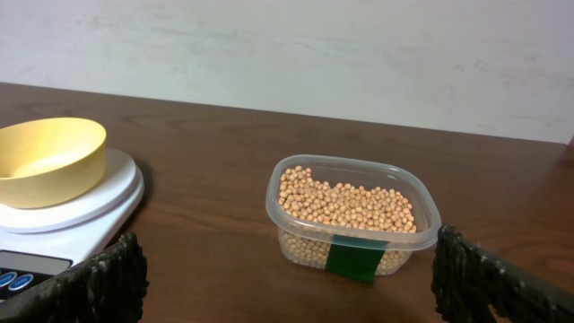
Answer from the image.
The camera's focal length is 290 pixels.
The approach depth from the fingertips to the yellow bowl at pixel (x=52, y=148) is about 237 millimeters.
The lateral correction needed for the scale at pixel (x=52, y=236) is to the left.
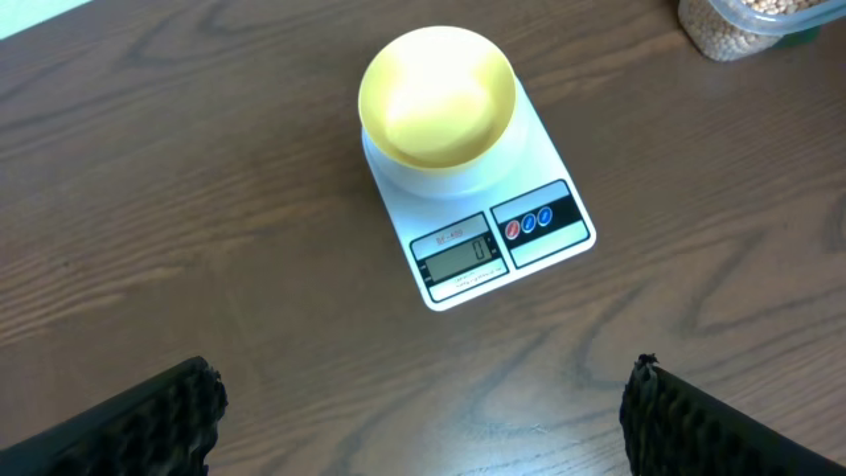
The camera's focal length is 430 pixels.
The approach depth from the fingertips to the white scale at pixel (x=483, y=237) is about 249 millimeters.
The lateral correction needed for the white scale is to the right.
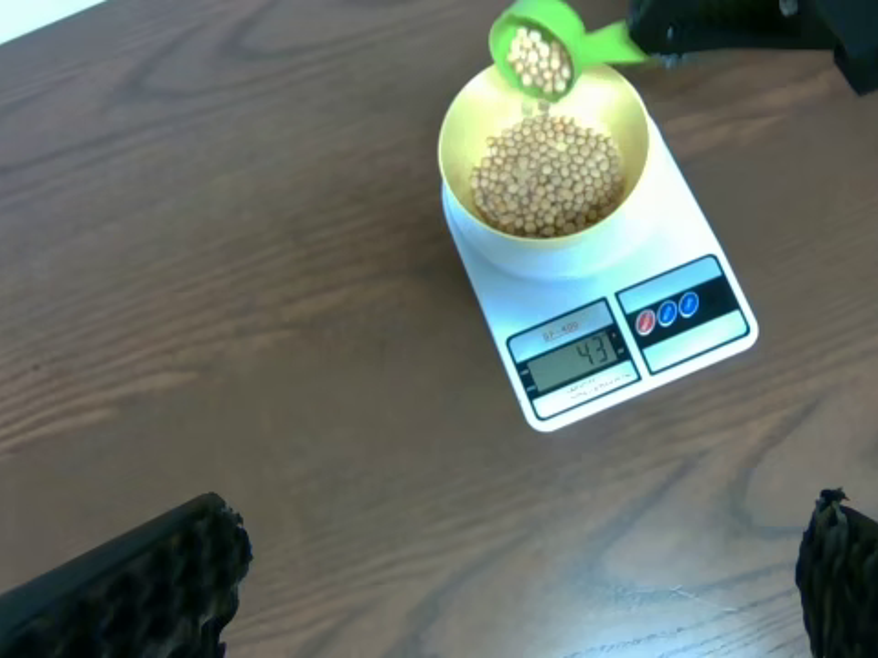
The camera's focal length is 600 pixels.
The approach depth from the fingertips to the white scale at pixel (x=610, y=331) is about 255 millimeters.
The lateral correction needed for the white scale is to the right.
